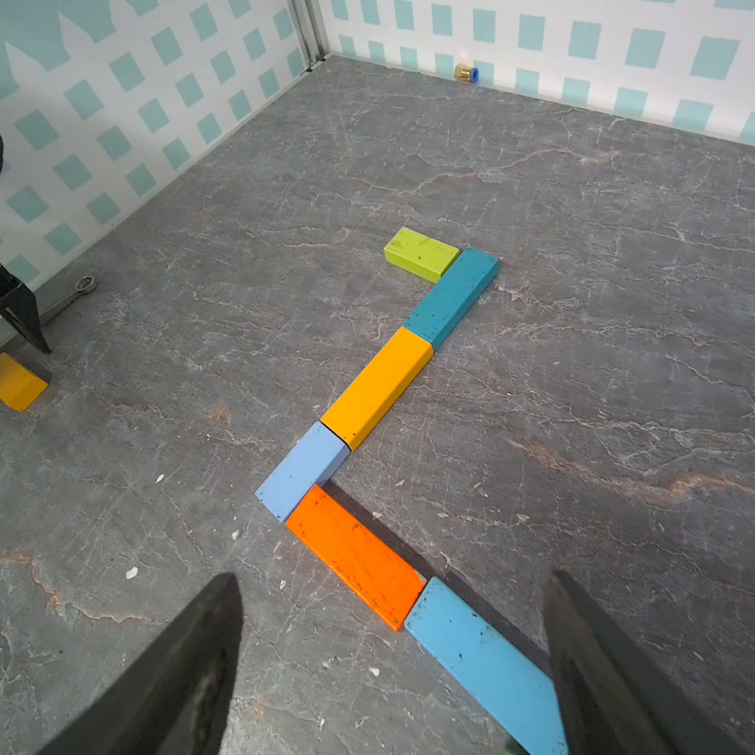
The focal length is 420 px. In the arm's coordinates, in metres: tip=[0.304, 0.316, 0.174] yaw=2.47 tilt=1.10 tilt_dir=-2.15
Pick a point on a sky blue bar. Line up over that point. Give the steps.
Sky blue bar: pixel (489, 667)
Going straight down, the gripper lands at: (448, 655)
Gap right in the picture: about 0.019 m
Gap up in the picture: about -0.005 m
Picture right, in the arm's axes = (cos(yaw), sin(yaw)) = (cos(2.47), sin(2.47)) = (-0.783, 0.622)
Picture up, in the arm's axes = (-sin(yaw), cos(yaw)) = (-0.622, -0.783)
Move = gap right * picture right + gap up * picture up = 0.019 * (-0.783, 0.622) + (-0.005) * (-0.622, -0.783) = (-0.012, 0.016) m
Target = tip + move = (0.304, 0.316) + (-0.012, 0.016) = (0.292, 0.332) m
Length of the move = sqrt((-0.012)^2 + 0.016^2) = 0.02000 m
Lined up to begin with (within 0.02 m)? 0.02000 >= 0.02, so no
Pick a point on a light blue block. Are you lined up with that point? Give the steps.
Light blue block: pixel (317, 454)
Going straight down, the gripper lands at: (448, 655)
Gap right in the picture: about -0.079 m
Gap up in the picture: about 0.106 m
Picture right, in the arm's axes = (cos(yaw), sin(yaw)) = (cos(2.47), sin(2.47)) = (-0.783, 0.622)
Picture up, in the arm's axes = (-sin(yaw), cos(yaw)) = (-0.622, -0.783)
Move = gap right * picture right + gap up * picture up = -0.079 * (-0.783, 0.622) + 0.106 * (-0.622, -0.783) = (-0.004, -0.132) m
Target = tip + move = (0.304, 0.316) + (-0.004, -0.132) = (0.300, 0.184) m
Length of the move = sqrt((-0.004)^2 + (-0.132)^2) = 0.132 m
Lined up (within 0.02 m)? 0.132 >= 0.02, so no
